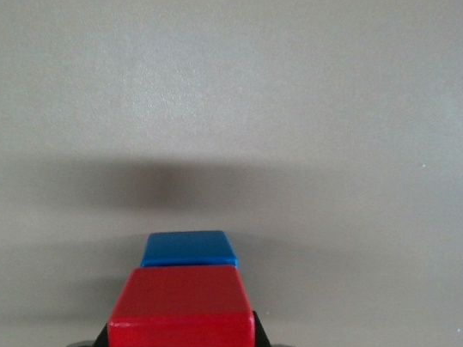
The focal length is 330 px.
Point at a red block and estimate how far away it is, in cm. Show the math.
Pixel: (180, 325)
Edges: (109, 337), (253, 337)
Apparent size = 253 - 109 = 144 px
Real size: about 5.2 cm
Depth = focal length * real size / apparent size = 330 * 5.2 / 144 = 11.9 cm
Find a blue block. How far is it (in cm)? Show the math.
Pixel: (173, 247)
Edges: (145, 249), (232, 248)
Apparent size = sqrt((232 - 145)^2 + (249 - 248)^2) = 87 px
Real size: about 4.8 cm
Depth = focal length * real size / apparent size = 330 * 4.8 / 87 = 18.2 cm
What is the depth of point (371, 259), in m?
0.229
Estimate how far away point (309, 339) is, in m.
0.238
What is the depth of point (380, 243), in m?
0.227
